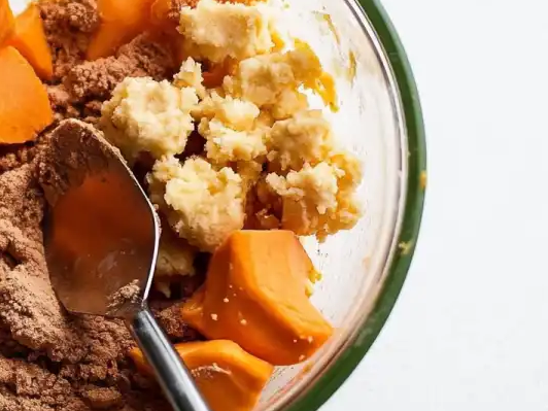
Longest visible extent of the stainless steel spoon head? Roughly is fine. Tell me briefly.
Roughly 7 cm.
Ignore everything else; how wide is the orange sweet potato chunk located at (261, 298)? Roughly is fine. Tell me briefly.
Around 4 cm across.
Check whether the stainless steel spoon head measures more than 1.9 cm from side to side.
Yep
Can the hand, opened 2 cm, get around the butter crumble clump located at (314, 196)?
Nope
